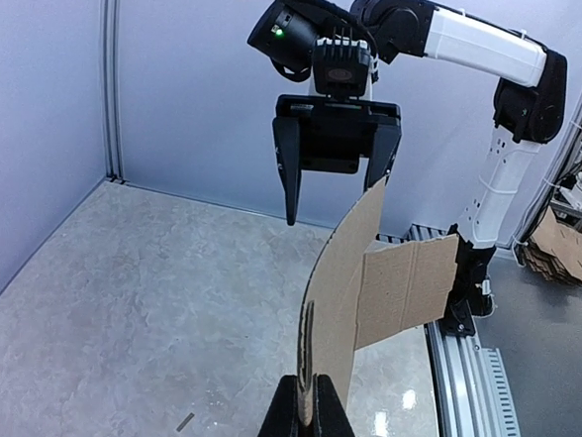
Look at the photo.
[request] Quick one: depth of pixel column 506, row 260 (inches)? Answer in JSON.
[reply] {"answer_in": 29.1}
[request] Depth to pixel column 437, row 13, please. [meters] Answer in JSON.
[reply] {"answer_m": 0.279}
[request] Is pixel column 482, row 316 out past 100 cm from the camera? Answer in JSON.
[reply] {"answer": false}
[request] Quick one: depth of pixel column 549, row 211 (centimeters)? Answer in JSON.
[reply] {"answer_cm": 89.9}
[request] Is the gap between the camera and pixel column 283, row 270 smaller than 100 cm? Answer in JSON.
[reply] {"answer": true}
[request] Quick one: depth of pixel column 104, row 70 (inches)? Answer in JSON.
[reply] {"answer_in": 25.0}
